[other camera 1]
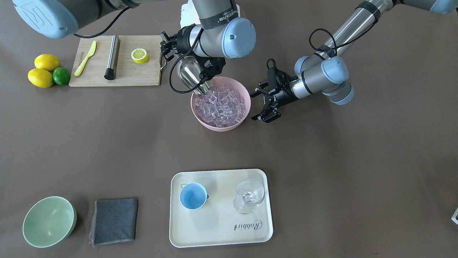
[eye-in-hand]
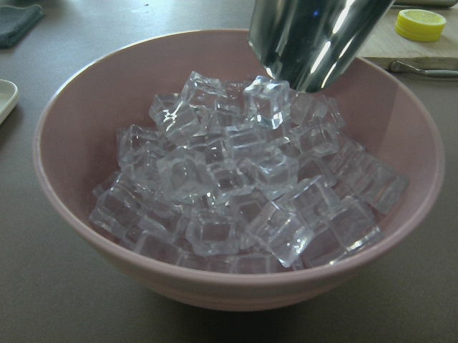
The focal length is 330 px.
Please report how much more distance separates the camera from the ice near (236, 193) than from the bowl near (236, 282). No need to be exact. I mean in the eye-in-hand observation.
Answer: Roughly 0.08 metres.
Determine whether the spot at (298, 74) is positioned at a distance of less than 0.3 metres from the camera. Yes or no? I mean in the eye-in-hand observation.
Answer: Yes.
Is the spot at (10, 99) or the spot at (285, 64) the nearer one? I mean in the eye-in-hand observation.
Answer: The spot at (285, 64).
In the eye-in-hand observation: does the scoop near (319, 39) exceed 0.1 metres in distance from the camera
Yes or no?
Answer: Yes.
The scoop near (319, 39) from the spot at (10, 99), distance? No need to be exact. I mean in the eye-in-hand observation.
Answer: Roughly 0.30 metres.
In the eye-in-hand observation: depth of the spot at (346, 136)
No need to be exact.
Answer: Roughly 0.23 metres.
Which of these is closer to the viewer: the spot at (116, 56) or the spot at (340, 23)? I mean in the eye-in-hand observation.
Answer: The spot at (340, 23).
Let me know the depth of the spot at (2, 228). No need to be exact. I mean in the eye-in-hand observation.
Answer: Roughly 0.24 metres.
